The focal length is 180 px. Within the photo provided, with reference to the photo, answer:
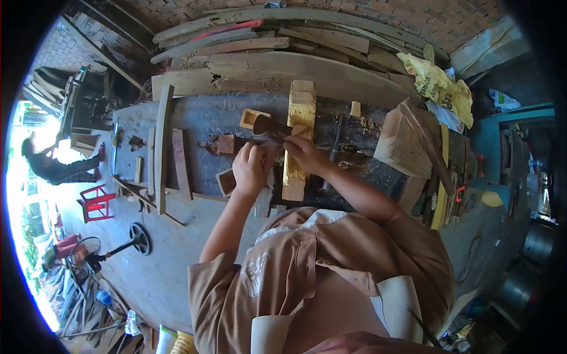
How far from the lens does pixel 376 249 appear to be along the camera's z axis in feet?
0.699

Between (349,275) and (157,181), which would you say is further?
(157,181)

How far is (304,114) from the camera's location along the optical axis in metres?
0.567

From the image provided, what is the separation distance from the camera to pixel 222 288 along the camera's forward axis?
0.232 m

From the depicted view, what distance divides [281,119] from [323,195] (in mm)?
296

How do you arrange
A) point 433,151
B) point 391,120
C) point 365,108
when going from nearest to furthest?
1. point 433,151
2. point 391,120
3. point 365,108

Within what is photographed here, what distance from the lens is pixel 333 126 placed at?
0.591m

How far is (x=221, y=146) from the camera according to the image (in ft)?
2.074

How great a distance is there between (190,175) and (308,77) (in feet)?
2.484

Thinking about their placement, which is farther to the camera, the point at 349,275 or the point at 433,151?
the point at 433,151

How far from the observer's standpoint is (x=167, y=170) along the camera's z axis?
2.098ft

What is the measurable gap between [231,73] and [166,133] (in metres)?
0.505

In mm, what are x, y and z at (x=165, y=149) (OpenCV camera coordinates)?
(-491, -117, 620)

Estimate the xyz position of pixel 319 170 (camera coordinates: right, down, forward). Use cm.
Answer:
(7.4, -1.5, 38.3)

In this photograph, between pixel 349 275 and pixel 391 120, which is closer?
pixel 349 275

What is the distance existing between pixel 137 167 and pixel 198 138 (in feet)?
1.287

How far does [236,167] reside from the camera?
34.2cm

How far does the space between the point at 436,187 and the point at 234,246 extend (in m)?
0.758

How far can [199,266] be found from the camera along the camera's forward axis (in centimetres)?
31.2

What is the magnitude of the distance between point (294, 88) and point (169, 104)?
0.522 metres

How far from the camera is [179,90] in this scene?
905 mm

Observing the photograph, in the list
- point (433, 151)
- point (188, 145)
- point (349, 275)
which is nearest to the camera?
point (349, 275)

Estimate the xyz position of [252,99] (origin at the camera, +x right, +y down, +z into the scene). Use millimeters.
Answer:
(-118, -281, 606)
